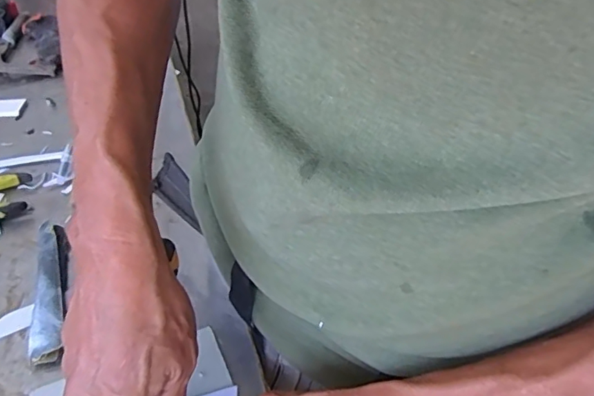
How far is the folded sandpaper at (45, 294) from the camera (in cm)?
43.0
